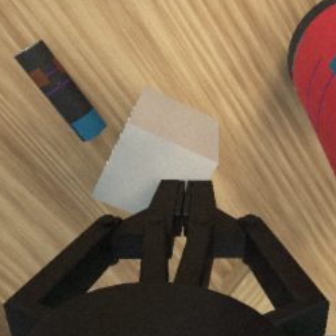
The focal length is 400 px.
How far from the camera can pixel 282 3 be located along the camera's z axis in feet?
0.556

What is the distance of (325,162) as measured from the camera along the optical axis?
0.212 meters

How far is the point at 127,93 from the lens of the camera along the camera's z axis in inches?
8.00

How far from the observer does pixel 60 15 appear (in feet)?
0.610
